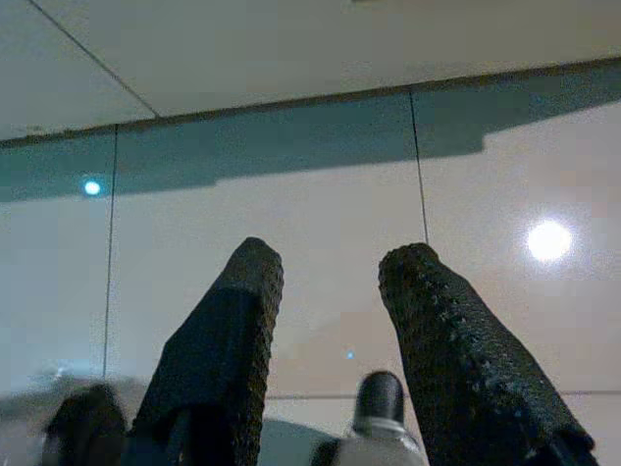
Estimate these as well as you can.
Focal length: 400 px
[request] Point <96, 76> — depth, in centimetres? Digits only.
[reply] 61.1
[request] Need to know how much deeper point <105, 152> is than point <71, 60>. Report lengths in centimetres. Digits only.
[reply] 22.0
[request] Guess how far point <410, 187> is from the lens. Report lengths in centimetres. Digits only.
[reply] 68.6
[request] Nearer to camera: point <343, 15>, or point <580, 384>?
[reply] point <343, 15>
[request] Along the viewing direction, how far away is point <533, 141>, in centimetres? Digits only.
[reply] 66.9
